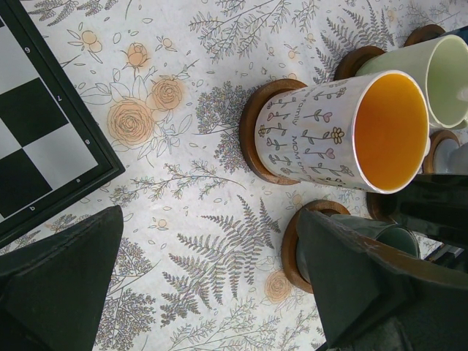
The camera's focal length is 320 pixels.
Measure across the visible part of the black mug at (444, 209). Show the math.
Real size ≈ 7.5 cm
Opposite edges: (436, 240), (454, 175)
Size in the image = √((454 - 436)² + (240 - 175)²) = 67 px
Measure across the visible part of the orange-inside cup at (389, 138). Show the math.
Real size ≈ 8.5 cm
Opposite edges: (383, 192), (397, 73)
Size in the image = √((397 - 383)² + (192 - 73)²) = 120 px
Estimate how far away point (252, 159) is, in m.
0.309
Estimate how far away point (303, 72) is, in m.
0.341
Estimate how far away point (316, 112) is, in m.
0.233
